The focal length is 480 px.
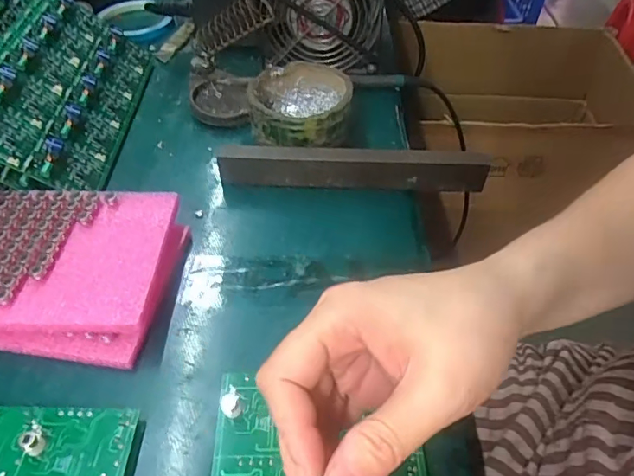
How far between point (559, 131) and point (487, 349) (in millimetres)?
760

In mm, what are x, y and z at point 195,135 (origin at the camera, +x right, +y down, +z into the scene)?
(-113, -95, 446)

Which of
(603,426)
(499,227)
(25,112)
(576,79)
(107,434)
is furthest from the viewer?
(576,79)

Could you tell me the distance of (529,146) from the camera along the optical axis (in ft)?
2.778

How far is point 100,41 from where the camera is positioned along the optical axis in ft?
1.552

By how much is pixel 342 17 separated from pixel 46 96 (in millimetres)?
277

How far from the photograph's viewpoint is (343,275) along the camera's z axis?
13.55 inches

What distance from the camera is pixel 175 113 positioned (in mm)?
463

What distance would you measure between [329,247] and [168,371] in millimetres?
142

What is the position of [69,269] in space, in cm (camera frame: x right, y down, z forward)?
(-15.8, 2.0, 30.8)

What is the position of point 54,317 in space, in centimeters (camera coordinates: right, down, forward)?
(-15.3, 4.6, 28.2)

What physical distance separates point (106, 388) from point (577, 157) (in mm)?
851

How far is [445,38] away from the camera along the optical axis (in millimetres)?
1035

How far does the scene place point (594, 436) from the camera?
30.9cm

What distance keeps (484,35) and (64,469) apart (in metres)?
1.072

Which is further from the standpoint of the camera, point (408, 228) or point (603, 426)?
point (408, 228)

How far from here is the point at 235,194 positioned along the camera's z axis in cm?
39.8

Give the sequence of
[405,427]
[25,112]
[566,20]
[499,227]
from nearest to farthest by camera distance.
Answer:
[405,427] < [25,112] < [499,227] < [566,20]

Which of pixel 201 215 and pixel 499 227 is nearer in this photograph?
pixel 201 215

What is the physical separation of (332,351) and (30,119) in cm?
32.6

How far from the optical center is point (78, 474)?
246 millimetres

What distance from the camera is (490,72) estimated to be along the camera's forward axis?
109.9 centimetres

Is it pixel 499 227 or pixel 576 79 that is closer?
pixel 499 227
